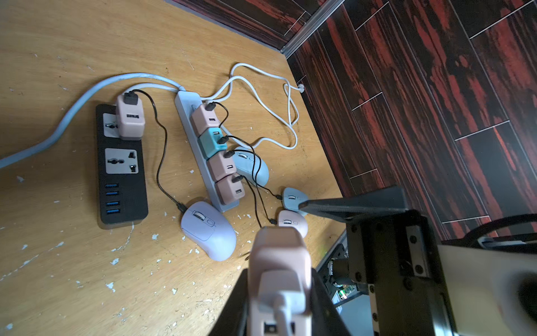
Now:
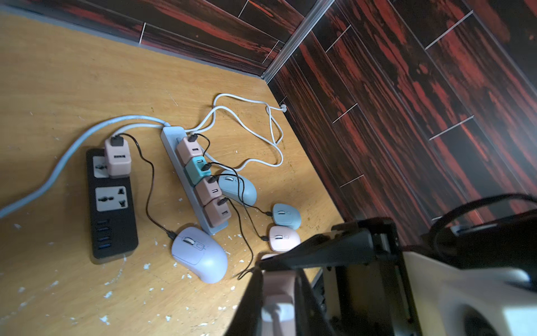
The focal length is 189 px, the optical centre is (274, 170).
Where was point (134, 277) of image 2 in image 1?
[142, 246]
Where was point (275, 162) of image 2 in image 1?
[289, 144]
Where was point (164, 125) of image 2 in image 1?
[178, 89]
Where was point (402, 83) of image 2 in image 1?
[436, 75]
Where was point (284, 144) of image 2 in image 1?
[298, 126]
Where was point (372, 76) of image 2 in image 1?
[404, 63]
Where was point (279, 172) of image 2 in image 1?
[292, 155]
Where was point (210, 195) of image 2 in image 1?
[225, 171]
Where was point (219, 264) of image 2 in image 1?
[228, 242]
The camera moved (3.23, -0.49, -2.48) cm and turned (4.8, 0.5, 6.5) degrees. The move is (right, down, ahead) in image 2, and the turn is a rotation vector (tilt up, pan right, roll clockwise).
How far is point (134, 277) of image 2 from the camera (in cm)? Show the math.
Match in image 1: (142, 246)
Lens distortion: small, but non-square pixels can throw off triangulation
Depth ≈ 27.9 cm
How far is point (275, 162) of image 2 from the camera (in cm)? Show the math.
Match in image 1: (289, 144)
Lens distortion: small
Corrected for the turn = (289, 144) rotated by (-4.8, -0.5, -6.5) degrees = (285, 159)
Parallax in x = 285 - 275 = 10 px
Pixels from centre = 285 - 274 = 11 px
Depth = (focal length × move right - pixels from centre × move ahead) / parallax = (189 × 3.23 - 11 × (-2.48)) / 10 = (610.47 - (-27.28)) / 10 = 637.75 / 10 = 63.8 cm
